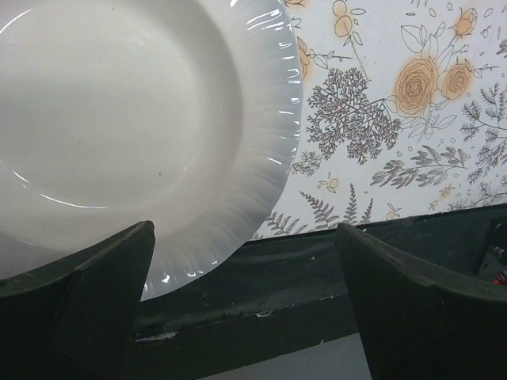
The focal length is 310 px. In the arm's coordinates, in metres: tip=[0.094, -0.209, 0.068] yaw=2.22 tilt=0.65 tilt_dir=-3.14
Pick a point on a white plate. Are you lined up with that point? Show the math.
White plate: pixel (154, 110)
Spot straight below the gripper: (231, 216)
Error right in the picture ≈ -0.030 m
Error up in the picture ≈ 0.053 m
Picture right, in the arm's axes = (cos(yaw), sin(yaw)) = (cos(2.22), sin(2.22)) = (-0.605, 0.797)
Picture up, in the arm's axes = (-sin(yaw), cos(yaw)) = (-0.797, -0.605)
Move = error right * picture right + error up * picture up = -0.030 * (-0.605, 0.797) + 0.053 * (-0.797, -0.605) = (-0.024, -0.056) m
New position = tip + move = (0.094, -0.209) + (-0.024, -0.056) = (0.070, -0.265) m
Length of the move = sqrt((-0.024)^2 + (-0.056)^2) = 0.061 m
Lined up (within 0.02 m)? 0.061 >= 0.02, so no
